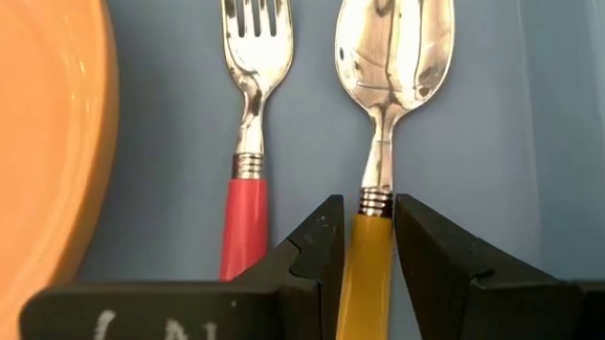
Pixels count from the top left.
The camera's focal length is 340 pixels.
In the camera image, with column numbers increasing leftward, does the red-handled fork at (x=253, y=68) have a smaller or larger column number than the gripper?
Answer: larger
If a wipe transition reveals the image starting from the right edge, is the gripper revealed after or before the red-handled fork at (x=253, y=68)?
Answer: before
